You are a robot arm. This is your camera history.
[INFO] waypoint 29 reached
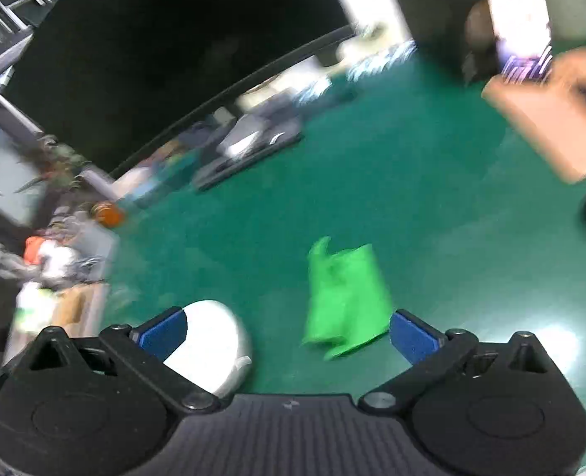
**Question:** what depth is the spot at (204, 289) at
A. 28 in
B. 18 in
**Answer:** B.

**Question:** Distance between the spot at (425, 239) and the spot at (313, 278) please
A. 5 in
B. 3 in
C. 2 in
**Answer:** A.

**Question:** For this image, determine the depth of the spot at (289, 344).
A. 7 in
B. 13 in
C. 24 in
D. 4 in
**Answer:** B.

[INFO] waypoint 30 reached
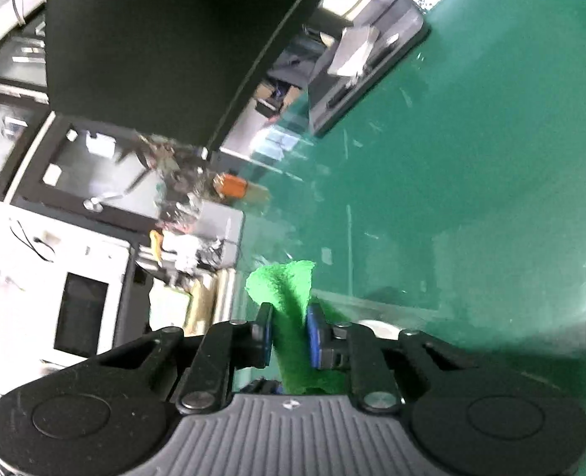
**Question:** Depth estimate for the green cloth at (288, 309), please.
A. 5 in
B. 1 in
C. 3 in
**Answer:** A.

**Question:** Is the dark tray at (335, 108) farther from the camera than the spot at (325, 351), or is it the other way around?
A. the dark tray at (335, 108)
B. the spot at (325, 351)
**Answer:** A.

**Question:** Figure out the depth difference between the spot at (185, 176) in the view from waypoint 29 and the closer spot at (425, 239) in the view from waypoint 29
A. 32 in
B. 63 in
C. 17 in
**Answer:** C.

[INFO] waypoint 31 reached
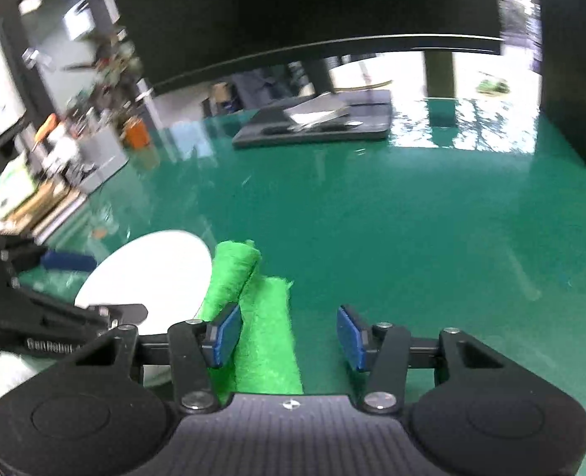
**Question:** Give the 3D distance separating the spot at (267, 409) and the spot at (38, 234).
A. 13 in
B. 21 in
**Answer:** B.

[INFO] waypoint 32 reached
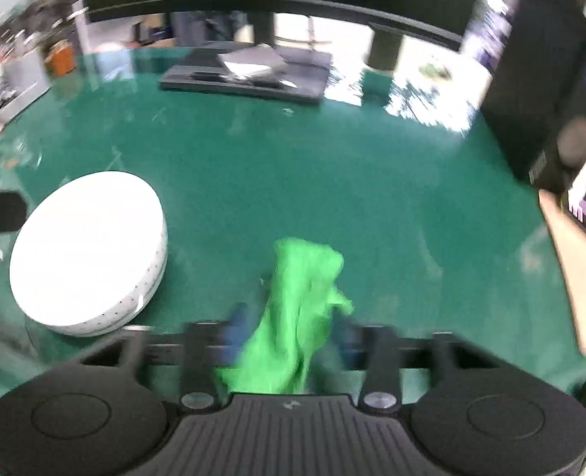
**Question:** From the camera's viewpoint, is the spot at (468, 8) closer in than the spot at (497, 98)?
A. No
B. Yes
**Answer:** B.

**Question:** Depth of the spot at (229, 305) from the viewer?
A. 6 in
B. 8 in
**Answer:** B.

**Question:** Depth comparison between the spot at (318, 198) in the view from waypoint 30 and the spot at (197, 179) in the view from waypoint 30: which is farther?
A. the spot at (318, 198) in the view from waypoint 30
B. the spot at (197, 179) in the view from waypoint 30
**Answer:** B.

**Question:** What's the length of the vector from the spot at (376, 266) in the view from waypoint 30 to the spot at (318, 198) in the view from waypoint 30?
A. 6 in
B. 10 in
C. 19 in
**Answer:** A.

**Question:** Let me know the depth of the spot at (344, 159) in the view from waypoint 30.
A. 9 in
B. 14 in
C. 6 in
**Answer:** B.

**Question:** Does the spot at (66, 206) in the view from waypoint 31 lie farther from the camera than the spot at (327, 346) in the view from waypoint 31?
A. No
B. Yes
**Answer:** B.

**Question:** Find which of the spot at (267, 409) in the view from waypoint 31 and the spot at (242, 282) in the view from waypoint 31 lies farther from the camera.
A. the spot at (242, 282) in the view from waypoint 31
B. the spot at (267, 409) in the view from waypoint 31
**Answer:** A.

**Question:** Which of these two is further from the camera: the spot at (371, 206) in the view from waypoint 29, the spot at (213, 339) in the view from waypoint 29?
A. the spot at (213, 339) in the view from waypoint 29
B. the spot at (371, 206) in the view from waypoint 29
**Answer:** B.

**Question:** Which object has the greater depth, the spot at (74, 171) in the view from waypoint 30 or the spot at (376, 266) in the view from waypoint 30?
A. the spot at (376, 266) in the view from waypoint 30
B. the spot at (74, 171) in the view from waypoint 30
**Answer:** B.

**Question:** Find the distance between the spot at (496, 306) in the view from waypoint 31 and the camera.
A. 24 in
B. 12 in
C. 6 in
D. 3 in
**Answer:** C.

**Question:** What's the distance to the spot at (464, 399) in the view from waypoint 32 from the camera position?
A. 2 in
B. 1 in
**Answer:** A.

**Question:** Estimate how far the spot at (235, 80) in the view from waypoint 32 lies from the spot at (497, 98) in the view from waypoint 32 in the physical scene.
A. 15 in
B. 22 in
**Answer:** A.

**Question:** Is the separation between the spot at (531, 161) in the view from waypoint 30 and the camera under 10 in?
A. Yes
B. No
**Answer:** A.

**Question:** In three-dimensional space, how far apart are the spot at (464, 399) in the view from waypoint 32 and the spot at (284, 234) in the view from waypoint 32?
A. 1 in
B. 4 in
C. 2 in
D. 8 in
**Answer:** D.

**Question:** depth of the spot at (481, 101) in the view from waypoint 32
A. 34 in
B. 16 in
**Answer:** B.

